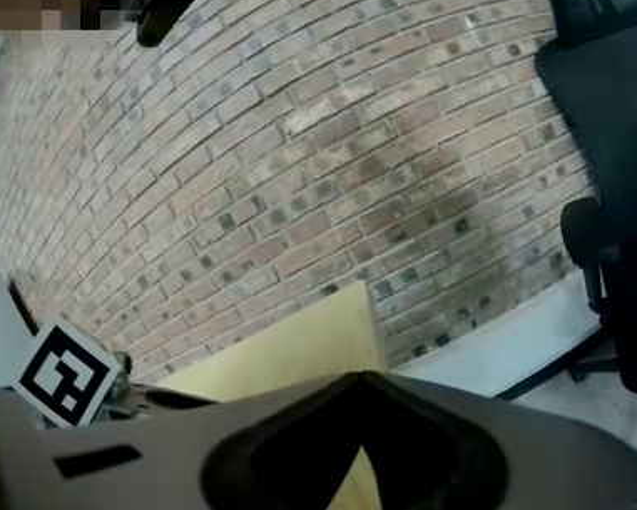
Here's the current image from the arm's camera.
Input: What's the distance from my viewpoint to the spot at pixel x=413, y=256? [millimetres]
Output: 616
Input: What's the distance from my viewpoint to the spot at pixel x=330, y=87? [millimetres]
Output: 526
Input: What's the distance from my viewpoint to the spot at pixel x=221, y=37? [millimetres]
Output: 517
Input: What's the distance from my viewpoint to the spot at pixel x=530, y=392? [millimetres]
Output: 607
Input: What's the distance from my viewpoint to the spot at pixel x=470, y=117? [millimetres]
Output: 493
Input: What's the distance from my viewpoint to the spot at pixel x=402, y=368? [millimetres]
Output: 719
